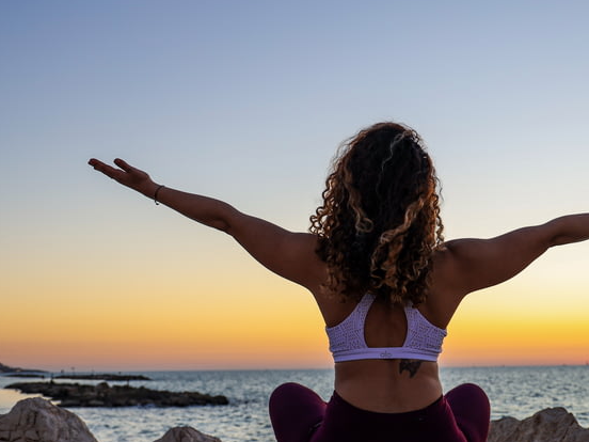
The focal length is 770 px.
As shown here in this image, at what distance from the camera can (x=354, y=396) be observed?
3.74 m

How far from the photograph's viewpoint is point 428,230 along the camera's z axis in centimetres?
386

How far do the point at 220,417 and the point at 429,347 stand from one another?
127ft

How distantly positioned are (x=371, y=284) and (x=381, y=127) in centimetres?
83

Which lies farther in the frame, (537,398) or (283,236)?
(537,398)

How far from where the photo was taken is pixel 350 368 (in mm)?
3816

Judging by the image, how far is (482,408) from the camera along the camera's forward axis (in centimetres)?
421

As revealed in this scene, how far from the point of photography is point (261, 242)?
157 inches

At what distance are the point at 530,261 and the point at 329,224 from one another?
1068mm

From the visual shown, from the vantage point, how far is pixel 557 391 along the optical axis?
62.6 metres

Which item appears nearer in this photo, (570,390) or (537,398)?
(537,398)

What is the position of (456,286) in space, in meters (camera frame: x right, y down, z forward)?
(0.83, 0.34, 3.91)

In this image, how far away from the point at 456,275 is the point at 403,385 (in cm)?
63

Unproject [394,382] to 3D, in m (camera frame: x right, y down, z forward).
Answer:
(0.49, 0.79, 3.72)

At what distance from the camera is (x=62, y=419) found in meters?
10.3

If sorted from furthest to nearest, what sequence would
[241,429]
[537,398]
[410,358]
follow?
[537,398]
[241,429]
[410,358]

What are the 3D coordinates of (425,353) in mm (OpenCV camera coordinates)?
(653, 665, 3787)

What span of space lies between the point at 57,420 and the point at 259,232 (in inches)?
287

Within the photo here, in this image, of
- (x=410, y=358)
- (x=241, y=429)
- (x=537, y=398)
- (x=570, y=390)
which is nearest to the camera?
(x=410, y=358)

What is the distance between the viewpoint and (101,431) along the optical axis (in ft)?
104

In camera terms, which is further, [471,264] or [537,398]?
[537,398]

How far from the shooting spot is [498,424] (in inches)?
307

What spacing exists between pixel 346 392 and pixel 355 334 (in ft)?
0.95
